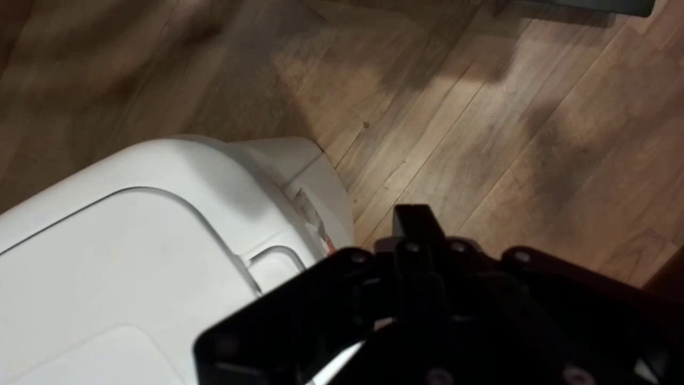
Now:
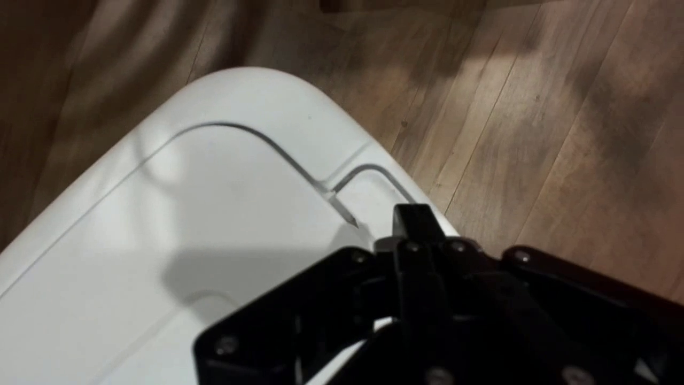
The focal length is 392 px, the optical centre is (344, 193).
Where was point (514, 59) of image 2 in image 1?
[480, 86]
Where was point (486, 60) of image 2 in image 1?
[455, 81]
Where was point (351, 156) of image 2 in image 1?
[267, 238]
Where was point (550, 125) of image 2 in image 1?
[496, 155]
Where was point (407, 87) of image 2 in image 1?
[376, 90]
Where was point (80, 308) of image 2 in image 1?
[14, 315]
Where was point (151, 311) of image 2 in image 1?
[77, 329]
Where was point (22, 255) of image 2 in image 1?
out of view
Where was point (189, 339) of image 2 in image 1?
[108, 356]
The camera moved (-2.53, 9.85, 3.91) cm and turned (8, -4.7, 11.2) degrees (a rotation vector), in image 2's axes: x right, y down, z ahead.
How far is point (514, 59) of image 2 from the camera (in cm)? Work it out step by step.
Same point in image 1: (480, 86)
Lens distortion: small
Without the rotation = (480, 86) rotated by (-8, 4.7, -11.2) degrees = (494, 113)
Parallax in y = 113 − 59 = 54 px
Pixels from centre = 113 − 193 = -80 px
Depth = (focal length × move down − pixels from centre × move ahead) / parallax = (392 × 9.85 − (-80) × 3.91) / 54 = (3861.2 − (-312.8)) / 54 = 4174 / 54 = 77.3 cm
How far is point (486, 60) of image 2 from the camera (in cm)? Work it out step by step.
Same point in image 1: (455, 81)
Lens distortion: small
Without the rotation = (455, 81) rotated by (-8, 4.7, -11.2) degrees = (467, 114)
Parallax in y = 114 − 60 = 54 px
Pixels from centre = 114 − 193 = -79 px
Depth = (focal length × move down − pixels from centre × move ahead) / parallax = (392 × 9.85 − (-79) × 3.91) / 54 = (3861.2 − (-308.89)) / 54 = 4170.09 / 54 = 77.2 cm
